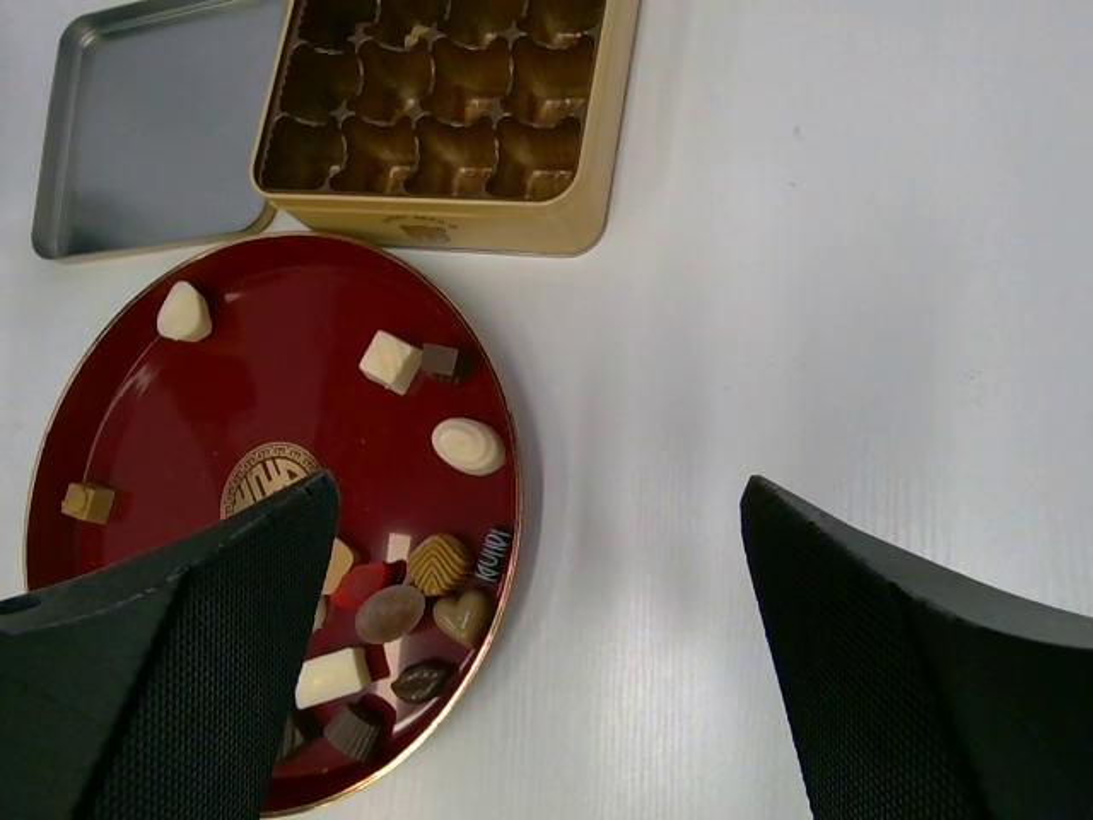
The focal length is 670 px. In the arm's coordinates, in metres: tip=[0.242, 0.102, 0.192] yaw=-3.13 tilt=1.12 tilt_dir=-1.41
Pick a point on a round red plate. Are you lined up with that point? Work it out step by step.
Round red plate: at (157, 422)
Going straight down, the gripper lands at: (649, 527)
Offset right in the picture ≈ -0.292 m
Offset up in the picture ≈ 0.063 m
Picture right, in the arm's axes = (cos(yaw), sin(yaw)) = (cos(-3.13), sin(-3.13)) = (-1.000, -0.012)
Picture up, in the arm's axes = (-sin(yaw), cos(yaw)) = (0.012, -1.000)
Move = offset right · picture right + offset up · picture up = -0.292 · (-1.000, -0.012) + 0.063 · (0.012, -1.000) = (0.293, -0.059) m
Target = tip + move = (0.242, 0.102) + (0.293, -0.059) = (0.535, 0.043) m
Distance to move = √(0.293² + (-0.059)²) = 0.299 m
Lined up (within 0.02 m)? 0.299 ≥ 0.02, so no
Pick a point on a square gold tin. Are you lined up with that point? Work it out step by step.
Square gold tin: at (431, 123)
Going straight down, the gripper lands at: (649, 527)
Offset right in the picture ≈ -0.098 m
Offset up in the picture ≈ 0.200 m
Picture right, in the arm's axes = (cos(yaw), sin(yaw)) = (cos(-3.13), sin(-3.13)) = (-1.000, -0.012)
Picture up, in the arm's axes = (-sin(yaw), cos(yaw)) = (0.012, -1.000)
Move = offset right · picture right + offset up · picture up = -0.098 · (-1.000, -0.012) + 0.200 · (0.012, -1.000) = (0.100, -0.199) m
Target = tip + move = (0.242, 0.102) + (0.100, -0.199) = (0.342, -0.097) m
Distance to move = √(0.100² + (-0.199)²) = 0.223 m
Lined up (within 0.02 m)? 0.223 ≥ 0.02, so no
